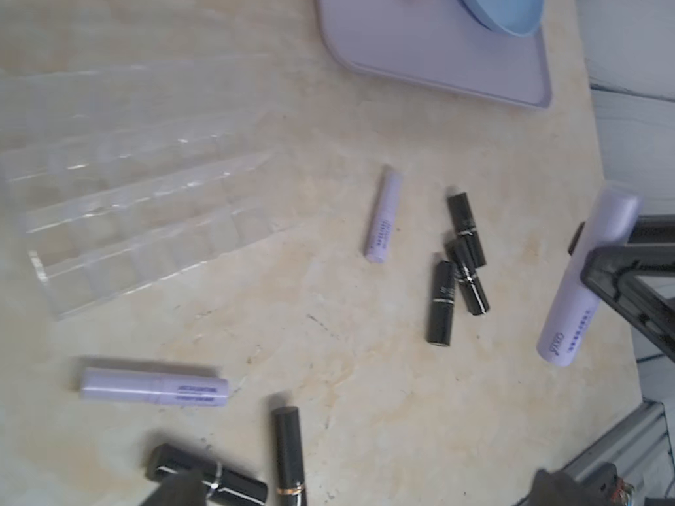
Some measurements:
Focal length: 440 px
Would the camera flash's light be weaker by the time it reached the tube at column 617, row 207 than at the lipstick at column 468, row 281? no
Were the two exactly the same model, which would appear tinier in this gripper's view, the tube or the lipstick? the lipstick
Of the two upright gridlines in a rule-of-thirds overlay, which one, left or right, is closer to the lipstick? right
